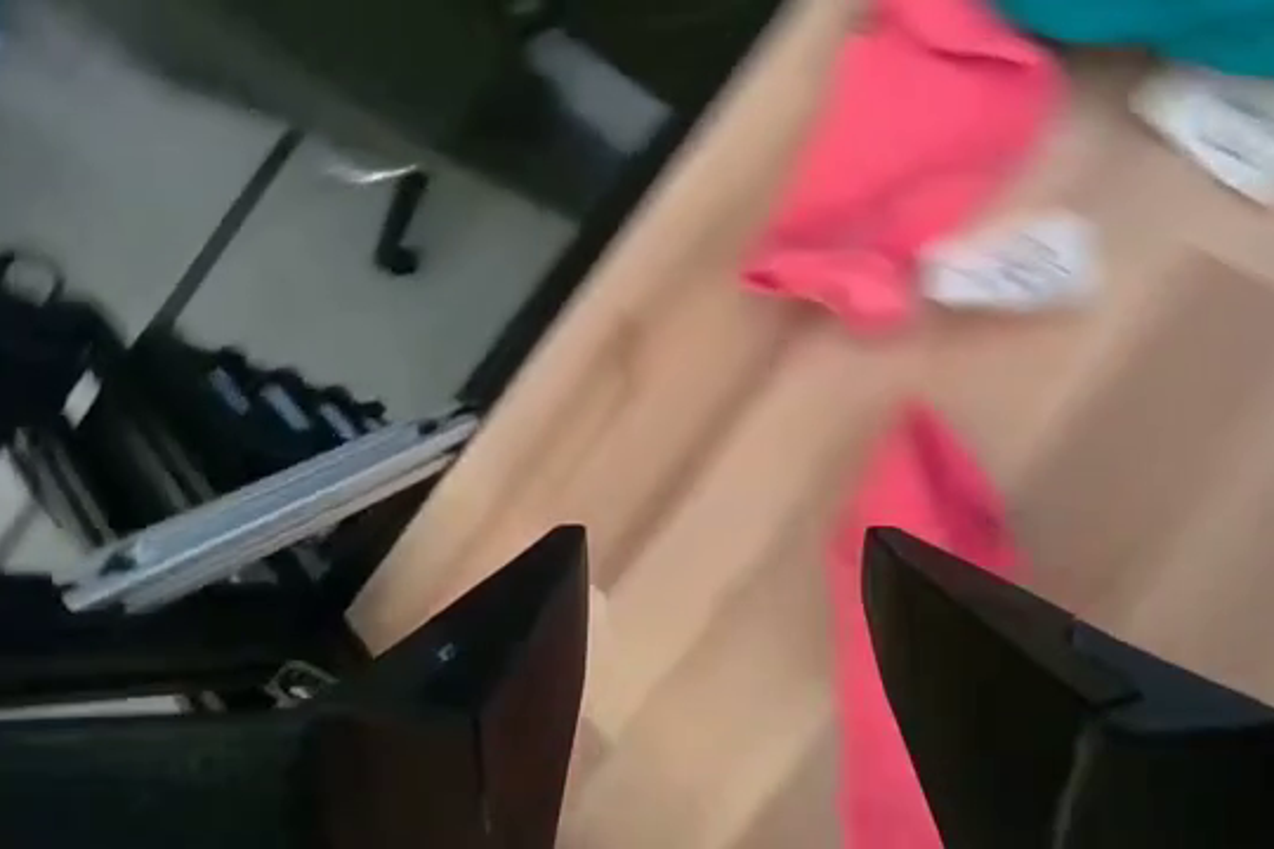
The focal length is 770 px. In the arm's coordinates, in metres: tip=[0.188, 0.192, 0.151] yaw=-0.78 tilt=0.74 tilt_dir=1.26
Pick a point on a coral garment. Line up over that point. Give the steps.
Coral garment: pixel (930, 491)
Going straight down, the gripper lands at: (886, 610)
Offset right in the picture ≈ 0.019 m
Offset up in the picture ≈ 0.034 m
Picture right, in the arm's axes = (cos(yaw), sin(yaw)) = (cos(-0.78), sin(-0.78)) = (0.711, -0.703)
Picture up, in the arm's axes = (-sin(yaw), cos(yaw)) = (0.703, 0.711)
Move = offset right × picture right + offset up × picture up = 0.019 × (0.711, -0.703) + 0.034 × (0.703, 0.711) = (0.037, 0.011) m
Target = tip + move = (0.188, 0.192) + (0.037, 0.011) = (0.225, 0.203) m
Distance to move = √(0.037² + 0.011²) = 0.039 m
Lined up already (within 0.02 m)? 0.039 ≥ 0.02, so no
